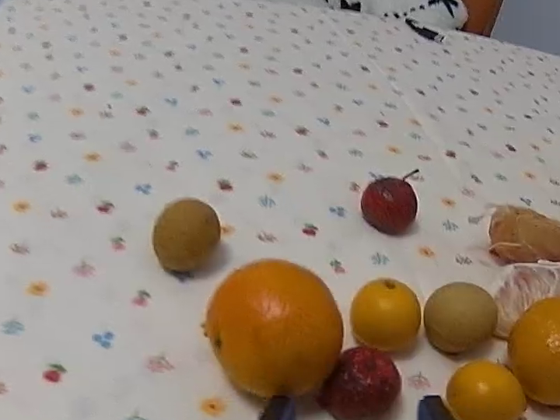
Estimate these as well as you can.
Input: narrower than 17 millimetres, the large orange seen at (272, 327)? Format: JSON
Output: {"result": false}
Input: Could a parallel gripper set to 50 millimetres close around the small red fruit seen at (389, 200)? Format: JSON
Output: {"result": true}
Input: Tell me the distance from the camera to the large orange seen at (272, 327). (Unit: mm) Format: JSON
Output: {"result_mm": 161}
